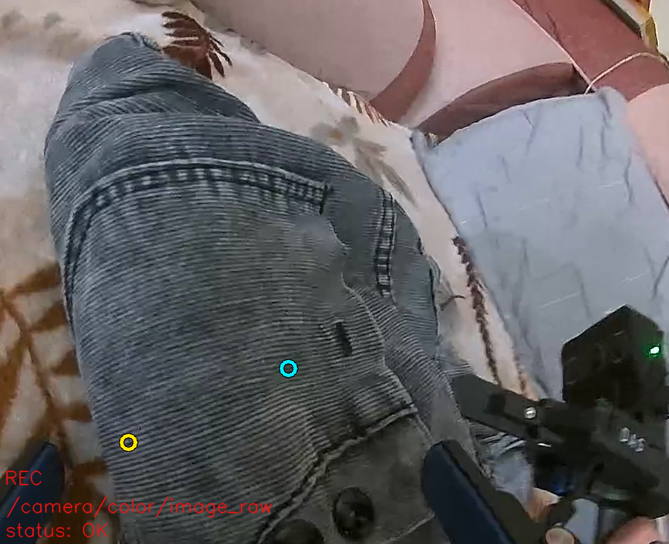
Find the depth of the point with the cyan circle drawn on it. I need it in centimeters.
10.0 cm

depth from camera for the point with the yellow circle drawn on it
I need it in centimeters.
8.3 cm

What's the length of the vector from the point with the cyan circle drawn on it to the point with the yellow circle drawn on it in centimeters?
4.1 cm

